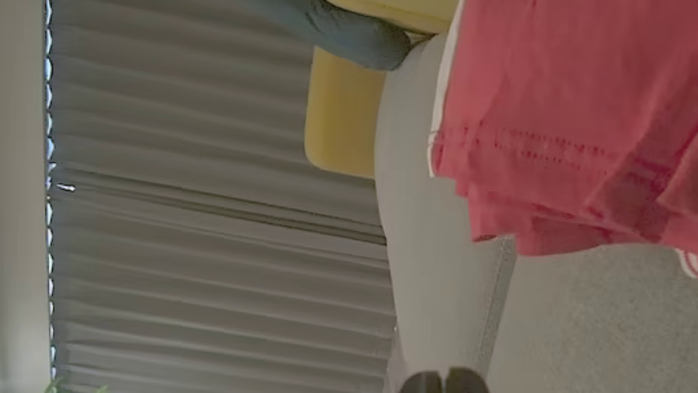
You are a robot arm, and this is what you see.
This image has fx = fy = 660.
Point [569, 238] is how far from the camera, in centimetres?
18.8 centimetres, roughly.
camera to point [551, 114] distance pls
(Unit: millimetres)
Roughly 178 millimetres from the viewpoint.
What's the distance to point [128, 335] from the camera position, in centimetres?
Looks like 419.3 centimetres.
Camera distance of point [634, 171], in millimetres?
Point [634, 171] sits about 149 millimetres away.
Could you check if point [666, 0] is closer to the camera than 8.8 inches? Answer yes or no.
Yes
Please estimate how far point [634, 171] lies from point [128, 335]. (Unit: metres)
About 4.381 metres, straight-line.
